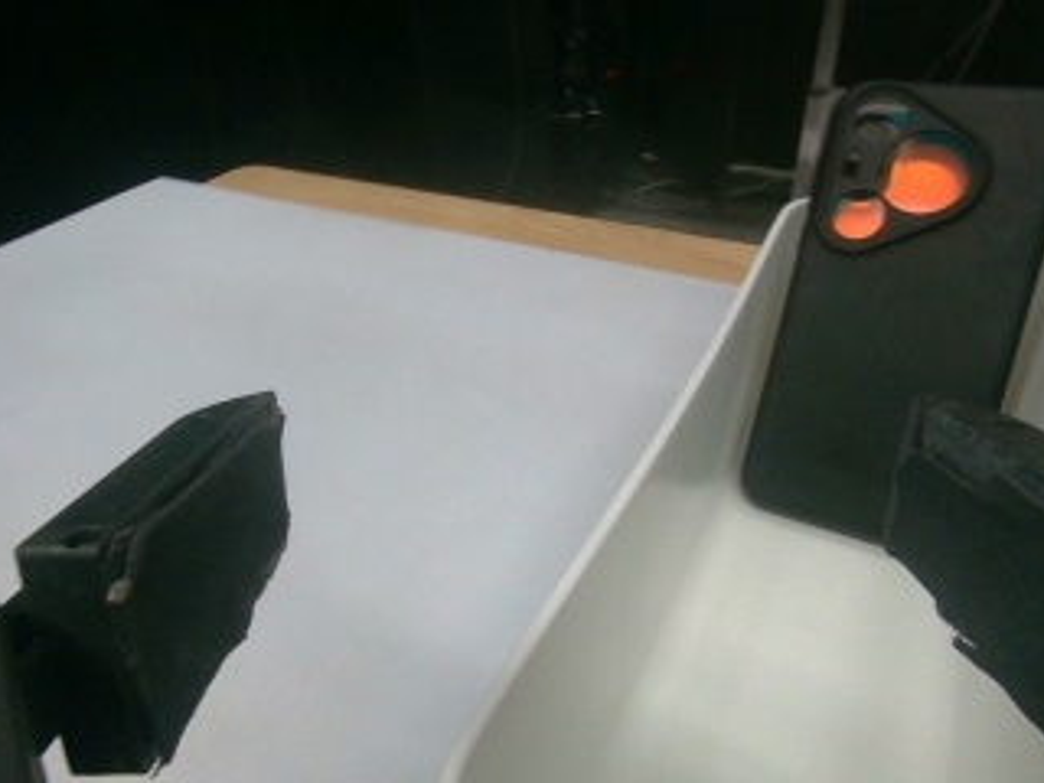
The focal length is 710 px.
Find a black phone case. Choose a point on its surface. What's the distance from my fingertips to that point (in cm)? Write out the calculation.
Where the fingertips would meet: at (570, 431), depth ≈ 11.2 cm
Black phone case: at (902, 321), depth ≈ 24.7 cm
Ahead = object depth − fingertip depth = 24.7 − 11.2 = 13.5 cm
Right of the fingertips ≈ 12.7 cm
Down from the fingertips ≈ -3.0 cm
Distance = √(ahead² + right² + down²) = √(13.5² + 12.7² + (-3.0)²) = 18.8 cm
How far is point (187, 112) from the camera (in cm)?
133.8
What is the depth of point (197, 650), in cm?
7.3
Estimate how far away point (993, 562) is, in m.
0.075
